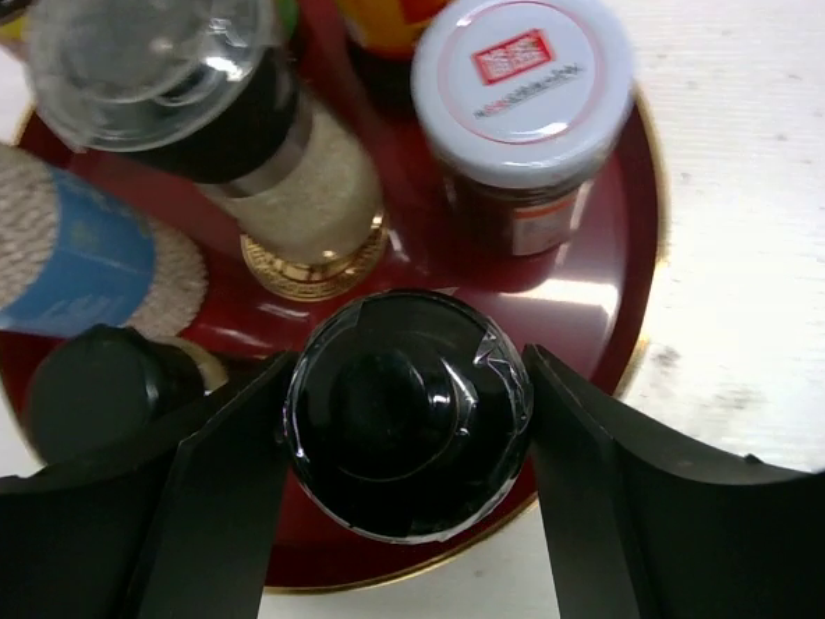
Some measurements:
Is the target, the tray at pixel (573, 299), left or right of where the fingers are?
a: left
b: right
b
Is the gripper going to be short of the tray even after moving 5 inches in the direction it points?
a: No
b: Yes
a
